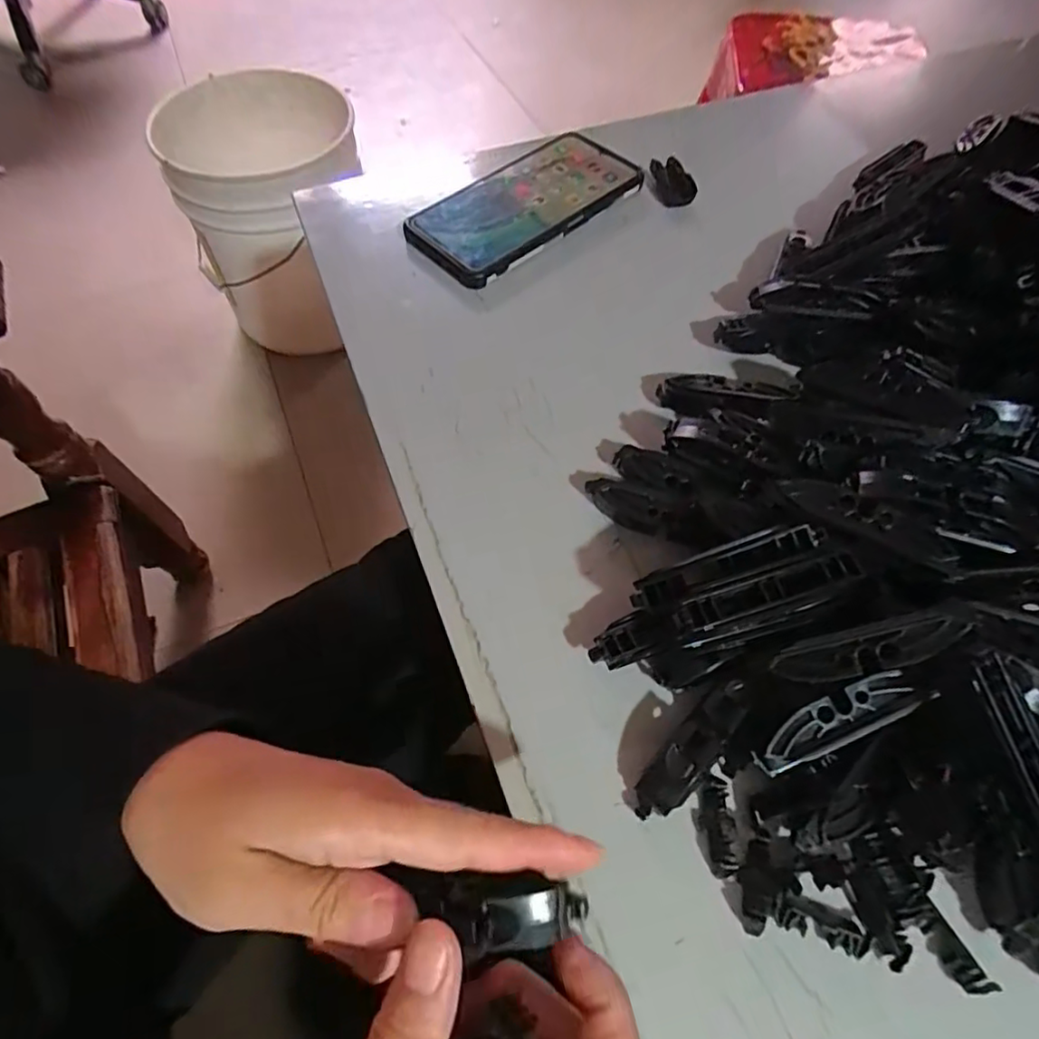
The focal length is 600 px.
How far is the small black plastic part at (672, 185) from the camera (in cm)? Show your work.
Edge pixels: (672, 156), (672, 208)
Actual size across the view: about 3.8 cm
Apparent size = 208 - 156 = 52 px
Depth = focal length * actual size / apparent size = 600 * 3.8 / 52 = 43.8 cm
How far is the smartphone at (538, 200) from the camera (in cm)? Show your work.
Edge pixels: (431, 260), (613, 152)
Actual size across the view: about 14.8 cm
Apparent size = sqrt((613 - 431)^2 + (260 - 152)^2) = 212 px
Depth = focal length * actual size / apparent size = 600 * 14.8 / 212 = 41.9 cm
